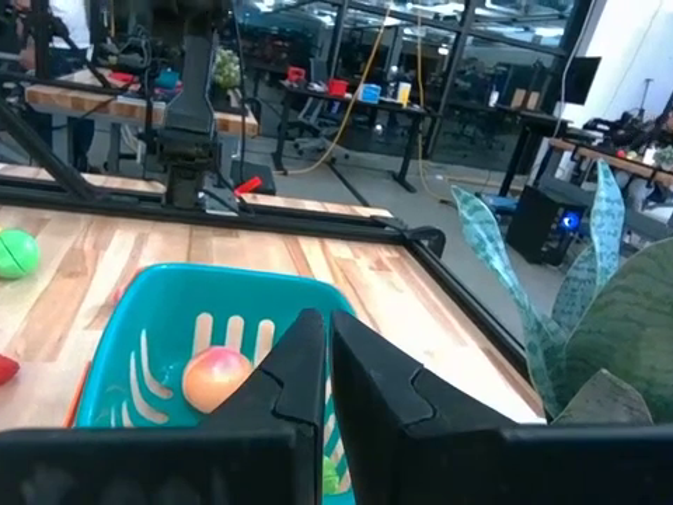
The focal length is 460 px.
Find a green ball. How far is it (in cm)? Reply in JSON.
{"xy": [13, 251], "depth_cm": 55.9}
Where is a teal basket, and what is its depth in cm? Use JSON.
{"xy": [191, 307], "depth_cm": 45.8}
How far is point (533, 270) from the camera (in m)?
2.910
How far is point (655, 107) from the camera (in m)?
3.904
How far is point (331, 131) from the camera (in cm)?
386.1
